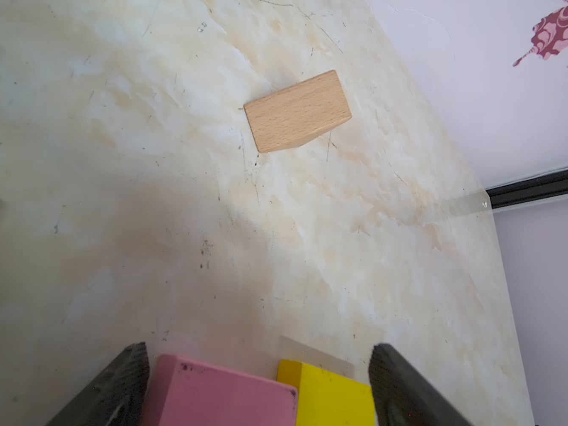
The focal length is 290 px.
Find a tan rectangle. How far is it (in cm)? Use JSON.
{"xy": [295, 114], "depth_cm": 16.2}
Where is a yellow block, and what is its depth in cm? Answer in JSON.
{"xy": [334, 407], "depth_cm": 13.5}
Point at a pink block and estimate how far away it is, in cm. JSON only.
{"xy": [198, 409], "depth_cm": 9.0}
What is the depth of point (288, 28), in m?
0.21
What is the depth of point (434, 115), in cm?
43.4
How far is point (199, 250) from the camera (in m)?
0.12
